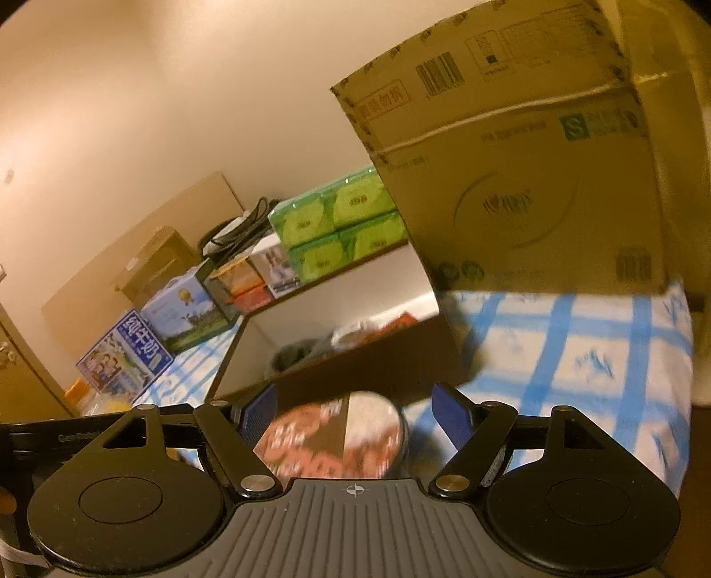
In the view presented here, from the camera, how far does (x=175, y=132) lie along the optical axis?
5.355 ft

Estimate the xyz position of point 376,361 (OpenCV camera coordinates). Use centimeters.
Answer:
(2.5, 6.1, 37.1)

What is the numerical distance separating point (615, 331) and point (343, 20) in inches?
46.60

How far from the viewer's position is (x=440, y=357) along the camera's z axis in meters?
0.371

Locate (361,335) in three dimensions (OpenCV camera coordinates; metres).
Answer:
(0.012, 0.049, 0.572)

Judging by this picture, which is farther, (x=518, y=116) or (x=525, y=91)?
(x=518, y=116)

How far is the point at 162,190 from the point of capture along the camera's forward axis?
5.348 ft

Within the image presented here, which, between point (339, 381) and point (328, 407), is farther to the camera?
point (339, 381)

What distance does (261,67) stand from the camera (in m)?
1.147

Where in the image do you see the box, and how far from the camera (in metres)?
(355, 356), 0.367 metres

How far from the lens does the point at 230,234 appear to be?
60.11 inches

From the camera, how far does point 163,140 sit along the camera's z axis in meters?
1.589

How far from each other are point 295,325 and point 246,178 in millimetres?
1417

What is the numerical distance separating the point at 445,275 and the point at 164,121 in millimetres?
1993

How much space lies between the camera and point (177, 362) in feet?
3.147

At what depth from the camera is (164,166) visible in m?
1.618

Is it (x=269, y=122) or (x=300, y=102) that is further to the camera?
(x=269, y=122)

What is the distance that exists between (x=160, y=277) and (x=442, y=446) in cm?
142.7
